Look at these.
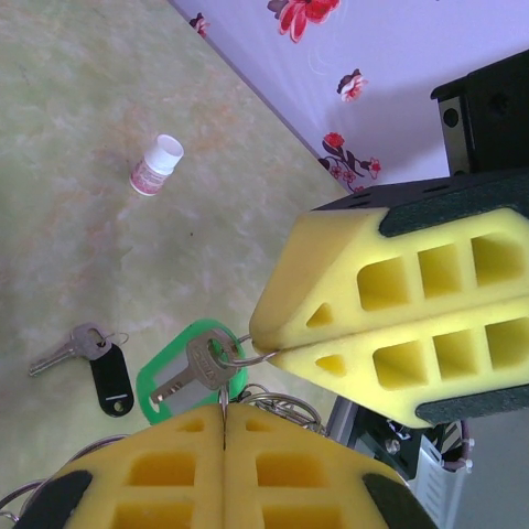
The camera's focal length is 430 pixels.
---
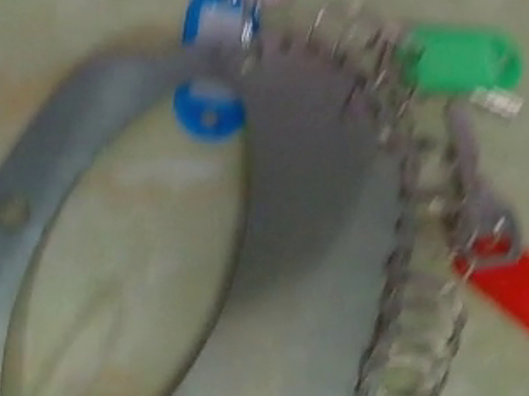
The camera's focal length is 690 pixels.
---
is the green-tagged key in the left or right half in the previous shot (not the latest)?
left
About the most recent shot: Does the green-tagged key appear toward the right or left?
right
